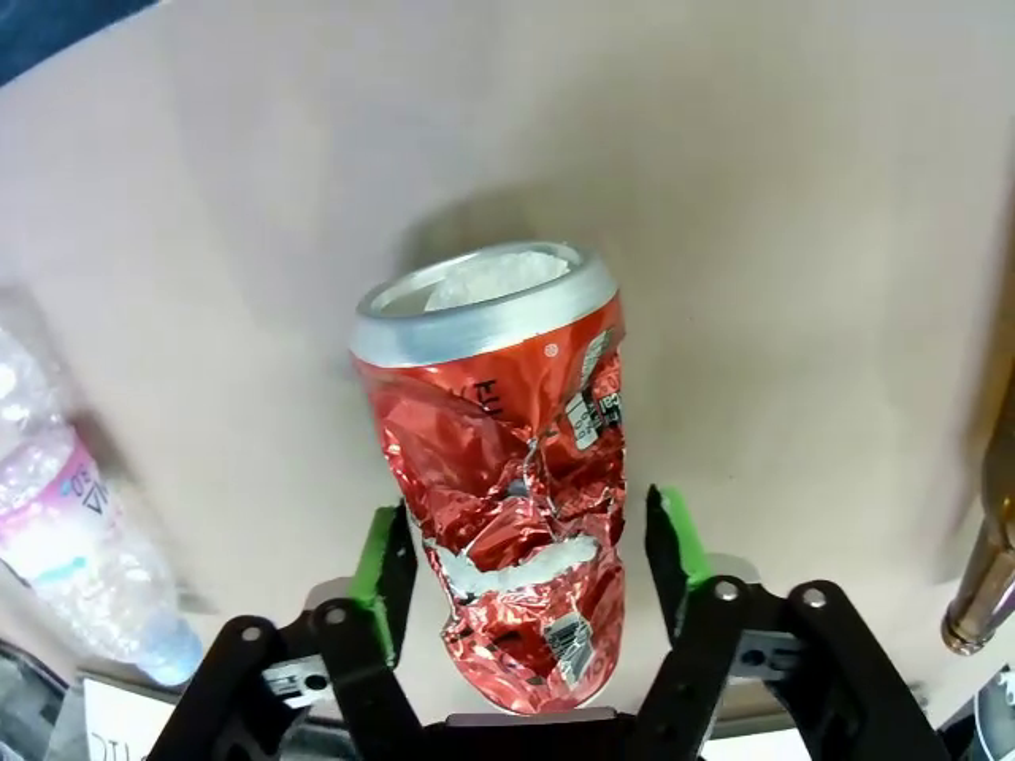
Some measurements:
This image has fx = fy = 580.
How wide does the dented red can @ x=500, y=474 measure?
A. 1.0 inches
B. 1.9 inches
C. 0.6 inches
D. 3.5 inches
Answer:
B
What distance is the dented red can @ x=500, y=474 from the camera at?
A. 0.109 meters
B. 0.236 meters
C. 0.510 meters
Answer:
A
